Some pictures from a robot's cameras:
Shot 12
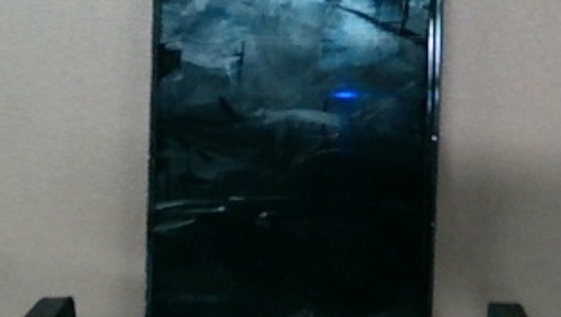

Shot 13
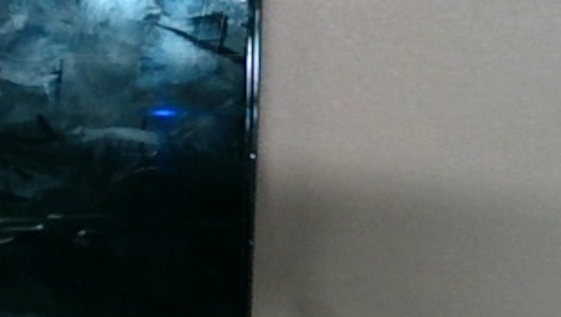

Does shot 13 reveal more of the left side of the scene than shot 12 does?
no
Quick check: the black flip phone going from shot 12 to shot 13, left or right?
left
